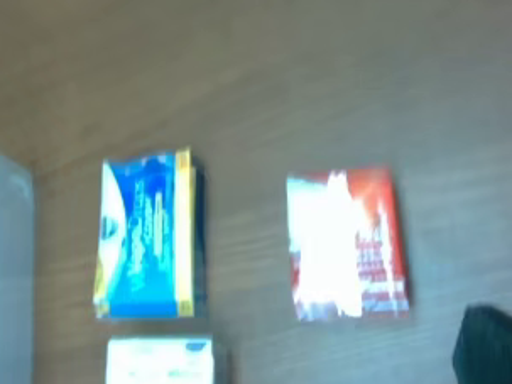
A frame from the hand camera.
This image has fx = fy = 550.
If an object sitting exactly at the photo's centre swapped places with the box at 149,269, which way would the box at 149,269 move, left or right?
Right.
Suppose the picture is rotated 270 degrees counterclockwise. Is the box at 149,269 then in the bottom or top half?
Top.
